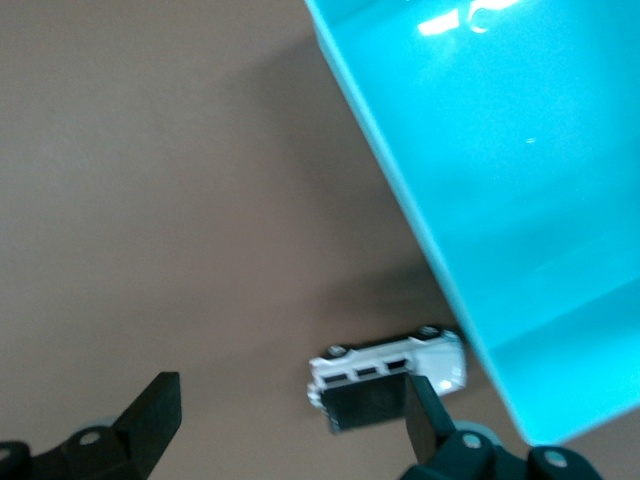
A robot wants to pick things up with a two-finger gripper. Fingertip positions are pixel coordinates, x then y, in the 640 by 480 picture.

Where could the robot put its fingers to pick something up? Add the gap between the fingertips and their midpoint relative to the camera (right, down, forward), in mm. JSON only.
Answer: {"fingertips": [[310, 352], [402, 375]], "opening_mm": 82, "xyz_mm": [29, 104, 329]}

